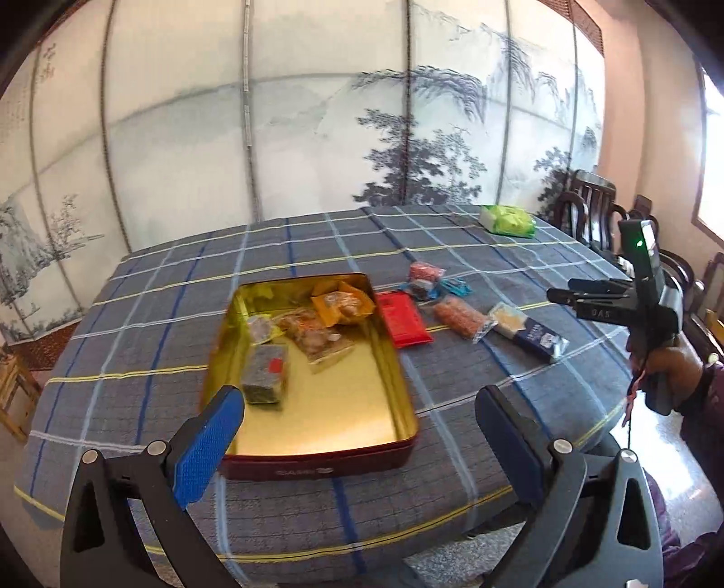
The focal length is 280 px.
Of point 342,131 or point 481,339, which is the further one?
point 342,131

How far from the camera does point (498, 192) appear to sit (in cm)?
104.7

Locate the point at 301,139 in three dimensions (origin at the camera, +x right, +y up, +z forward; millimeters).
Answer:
(-176, 504, 712)

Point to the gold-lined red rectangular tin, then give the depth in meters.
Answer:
[317, 457], 0.172 meters

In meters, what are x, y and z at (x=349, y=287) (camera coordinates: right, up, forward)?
(-0.015, 0.026, 0.359)

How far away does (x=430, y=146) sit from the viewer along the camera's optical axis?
2.699ft

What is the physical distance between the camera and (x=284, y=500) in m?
0.180

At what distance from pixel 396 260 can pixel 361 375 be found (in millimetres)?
269

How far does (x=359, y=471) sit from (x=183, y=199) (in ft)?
2.911

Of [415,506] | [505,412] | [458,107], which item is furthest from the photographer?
[458,107]

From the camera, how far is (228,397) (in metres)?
0.091

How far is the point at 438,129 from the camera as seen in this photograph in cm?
79.0

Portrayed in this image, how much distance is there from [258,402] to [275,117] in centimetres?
77.6

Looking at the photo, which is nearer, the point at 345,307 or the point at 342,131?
the point at 345,307

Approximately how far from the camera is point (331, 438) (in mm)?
231

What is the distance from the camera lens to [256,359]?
268mm

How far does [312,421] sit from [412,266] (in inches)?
10.84

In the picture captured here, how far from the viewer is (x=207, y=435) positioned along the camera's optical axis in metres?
0.073
